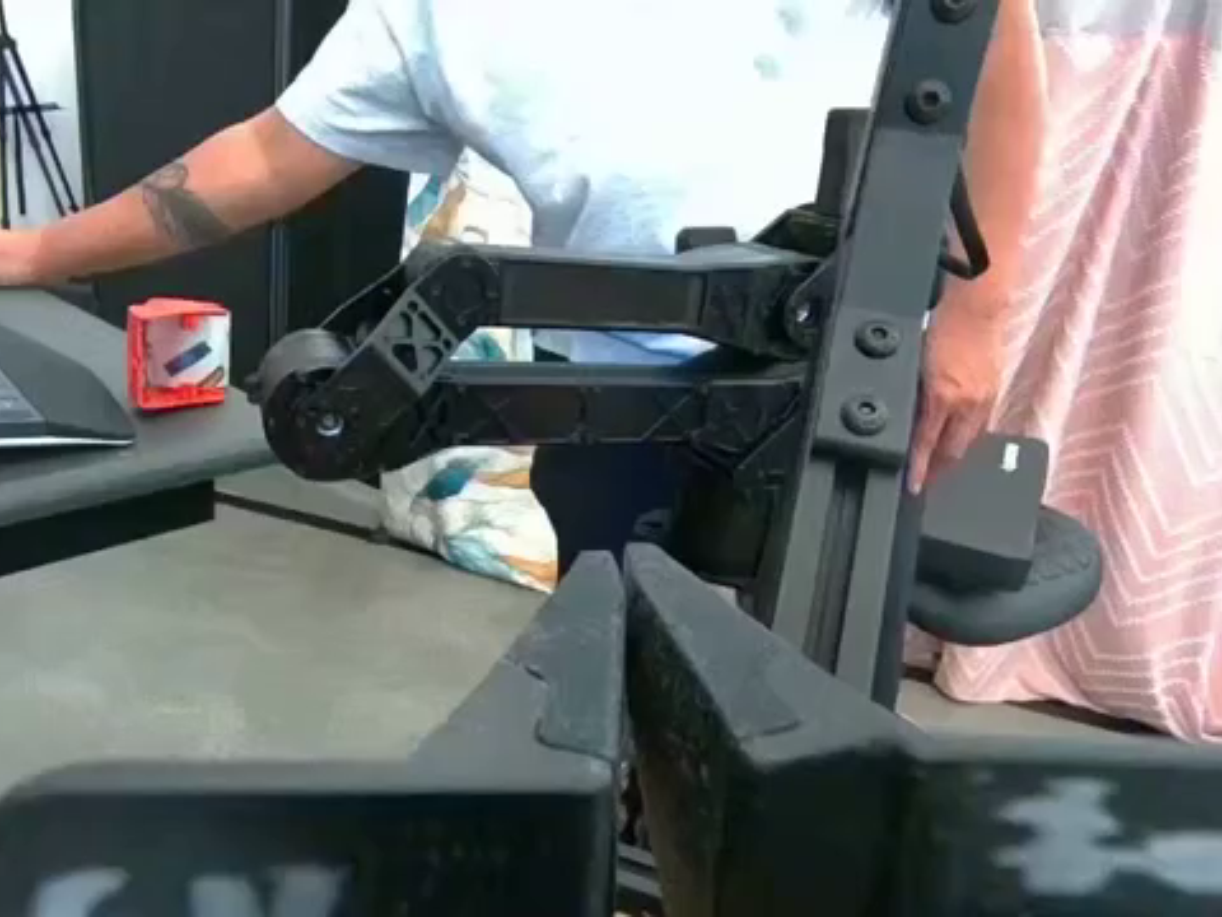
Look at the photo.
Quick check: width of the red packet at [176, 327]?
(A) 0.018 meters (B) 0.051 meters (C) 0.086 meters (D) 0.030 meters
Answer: (B)
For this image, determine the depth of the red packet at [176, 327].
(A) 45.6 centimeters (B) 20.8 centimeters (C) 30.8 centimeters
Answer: (A)
